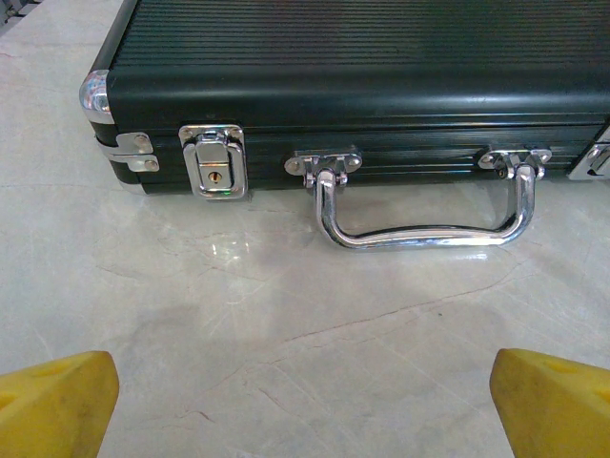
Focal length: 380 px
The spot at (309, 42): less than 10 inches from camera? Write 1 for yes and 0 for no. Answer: 1
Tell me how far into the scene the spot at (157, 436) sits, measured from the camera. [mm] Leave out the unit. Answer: 130
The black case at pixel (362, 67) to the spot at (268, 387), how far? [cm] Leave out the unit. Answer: 13.6
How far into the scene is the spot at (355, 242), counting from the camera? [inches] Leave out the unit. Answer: 6.8
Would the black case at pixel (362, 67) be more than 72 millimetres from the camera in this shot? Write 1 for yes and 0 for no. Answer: 1
